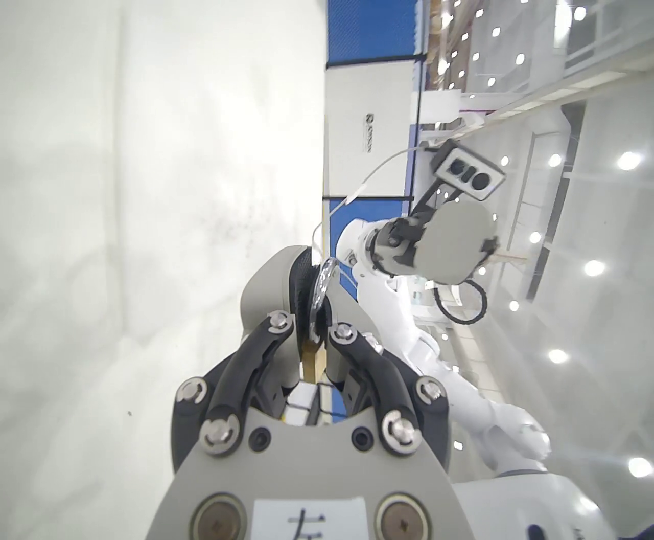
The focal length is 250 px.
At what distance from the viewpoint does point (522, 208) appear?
7796 millimetres

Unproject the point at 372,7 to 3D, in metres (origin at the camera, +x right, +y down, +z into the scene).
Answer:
(0.499, -2.424, 2.094)

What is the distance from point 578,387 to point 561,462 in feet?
6.83

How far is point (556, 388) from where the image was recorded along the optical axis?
6184mm

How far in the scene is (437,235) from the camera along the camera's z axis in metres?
0.18

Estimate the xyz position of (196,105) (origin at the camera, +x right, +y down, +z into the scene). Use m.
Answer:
(-0.096, -0.129, 0.186)

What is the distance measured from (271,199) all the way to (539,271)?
382.53 inches

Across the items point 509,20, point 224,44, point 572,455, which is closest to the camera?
point 224,44

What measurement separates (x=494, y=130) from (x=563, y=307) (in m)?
6.76

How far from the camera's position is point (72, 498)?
0.12 metres

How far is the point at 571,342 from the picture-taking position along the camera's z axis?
19.322 ft

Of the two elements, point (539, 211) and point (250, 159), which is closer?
point (250, 159)

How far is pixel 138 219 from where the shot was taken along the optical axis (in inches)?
5.94

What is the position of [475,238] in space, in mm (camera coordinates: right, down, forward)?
(102, -20, 155)

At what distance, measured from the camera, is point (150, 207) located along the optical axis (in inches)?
6.25

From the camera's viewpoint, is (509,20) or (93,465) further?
(509,20)

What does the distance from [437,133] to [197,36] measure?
41.270 ft

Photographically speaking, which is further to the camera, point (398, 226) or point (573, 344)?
point (573, 344)

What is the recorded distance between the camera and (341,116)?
260.8 centimetres

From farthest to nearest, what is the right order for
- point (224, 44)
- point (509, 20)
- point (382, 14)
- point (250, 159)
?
point (509, 20)
point (382, 14)
point (250, 159)
point (224, 44)

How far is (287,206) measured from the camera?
40.6 centimetres

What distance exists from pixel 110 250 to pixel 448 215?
221mm

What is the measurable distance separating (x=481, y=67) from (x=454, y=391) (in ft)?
38.57
